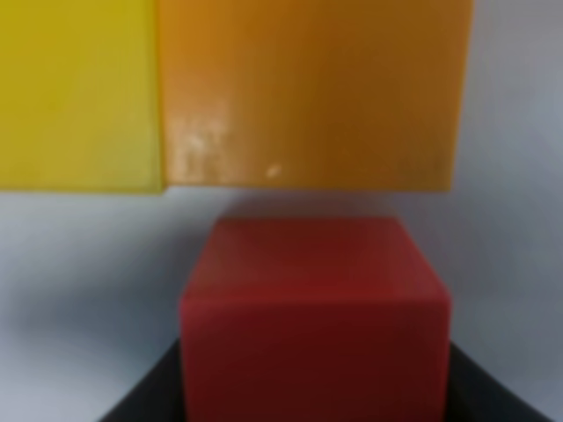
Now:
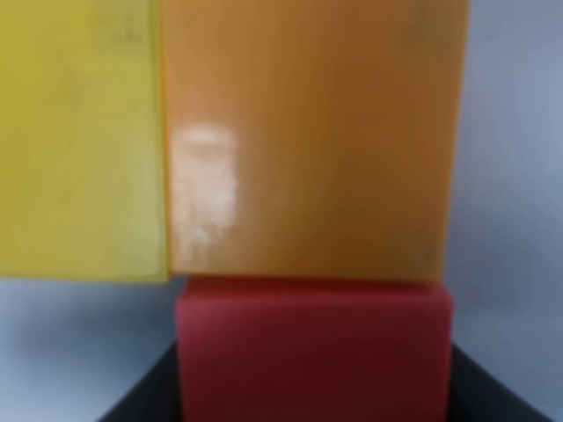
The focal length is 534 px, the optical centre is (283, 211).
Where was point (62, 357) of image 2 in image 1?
[60, 301]
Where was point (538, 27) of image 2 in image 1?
out of view
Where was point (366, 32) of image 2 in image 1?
out of view
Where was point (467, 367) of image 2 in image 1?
on the gripper
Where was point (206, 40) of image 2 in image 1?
out of view
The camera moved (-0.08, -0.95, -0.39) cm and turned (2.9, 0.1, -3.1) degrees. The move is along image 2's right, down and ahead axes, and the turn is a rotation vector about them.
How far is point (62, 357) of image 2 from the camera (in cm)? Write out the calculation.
Match in image 1: (60, 301)
Lens distortion: small
Corrected for the turn = (60, 301) rotated by (-2.9, -0.1, 3.1) degrees = (51, 317)
Disparity in y = 317 − 357 = -40 px
Pixels from centre = 317 − 211 = 106 px
Depth = (focal length × move down − pixels from centre × move ahead) ÷ disparity = (534 × (-0.95) − 106 × (-0.39)) ÷ (-40) = (-507.3 − (-41.34)) ÷ (-40) = -465.96 ÷ (-40) = 11.6 cm
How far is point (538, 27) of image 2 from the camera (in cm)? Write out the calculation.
Match in image 1: out of view, so can't triangulate
Estimated depth ≈ 10.3 cm
